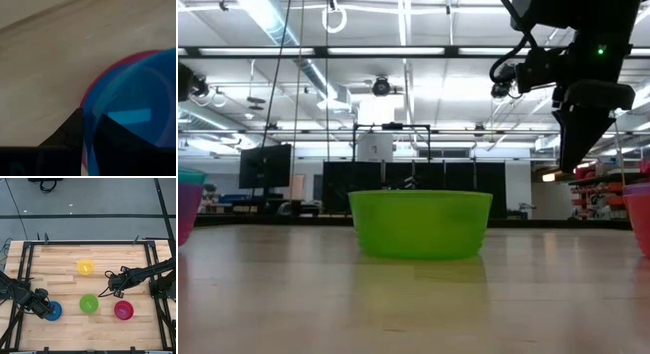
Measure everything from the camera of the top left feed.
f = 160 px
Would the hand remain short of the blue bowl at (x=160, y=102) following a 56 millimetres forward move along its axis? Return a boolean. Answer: False
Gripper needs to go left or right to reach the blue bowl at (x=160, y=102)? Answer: right
